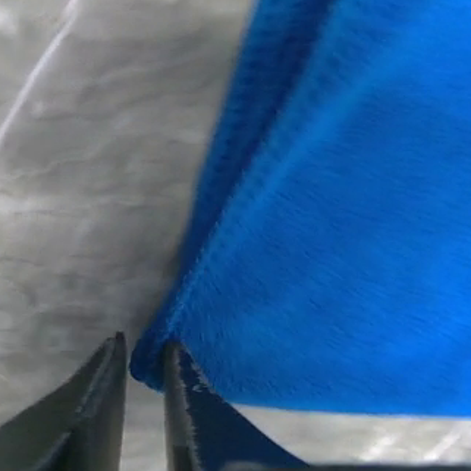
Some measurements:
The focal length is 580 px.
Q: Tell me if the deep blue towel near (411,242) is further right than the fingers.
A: Yes.
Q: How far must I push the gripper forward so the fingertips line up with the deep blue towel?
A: Approx. 3.1 cm.
